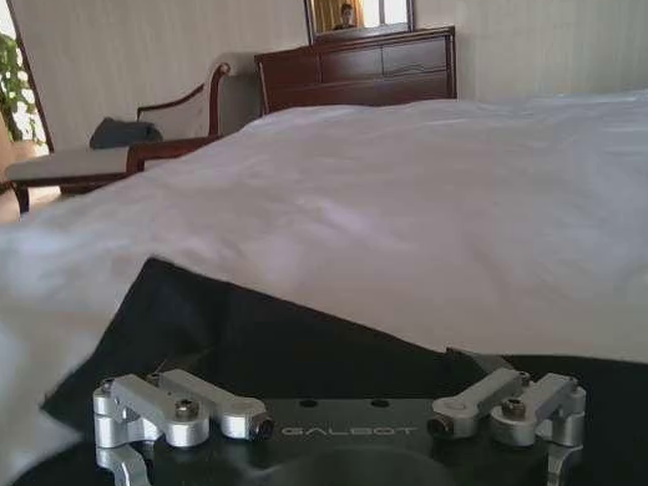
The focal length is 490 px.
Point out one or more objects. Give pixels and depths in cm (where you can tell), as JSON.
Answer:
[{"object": "white bed", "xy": [439, 192], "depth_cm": 46.6}, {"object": "T-shirt", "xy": [239, 330]}]

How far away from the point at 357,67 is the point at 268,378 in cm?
280.4

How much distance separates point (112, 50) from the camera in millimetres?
3589

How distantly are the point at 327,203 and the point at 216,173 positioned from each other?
0.279 m

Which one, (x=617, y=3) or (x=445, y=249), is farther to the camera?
(x=617, y=3)

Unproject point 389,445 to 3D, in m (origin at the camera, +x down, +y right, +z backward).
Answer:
(0.048, 0.015, -0.115)

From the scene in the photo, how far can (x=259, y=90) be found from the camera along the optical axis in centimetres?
310.4

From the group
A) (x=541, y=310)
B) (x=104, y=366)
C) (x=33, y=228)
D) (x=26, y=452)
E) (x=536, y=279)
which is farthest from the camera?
(x=33, y=228)

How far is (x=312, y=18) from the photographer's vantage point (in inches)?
124.53

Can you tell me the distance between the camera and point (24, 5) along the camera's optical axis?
3.630m

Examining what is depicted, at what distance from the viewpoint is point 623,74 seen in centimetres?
292.6

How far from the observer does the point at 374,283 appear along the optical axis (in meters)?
0.325

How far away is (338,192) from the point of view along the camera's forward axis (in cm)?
50.3

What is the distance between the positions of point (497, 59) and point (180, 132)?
86.85 inches

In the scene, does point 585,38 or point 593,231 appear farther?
point 585,38

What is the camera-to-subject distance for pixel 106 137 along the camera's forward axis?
11.220ft

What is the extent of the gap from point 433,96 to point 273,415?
112.29 inches

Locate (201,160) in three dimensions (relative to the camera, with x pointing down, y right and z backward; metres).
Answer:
(-0.151, -0.224, -0.884)
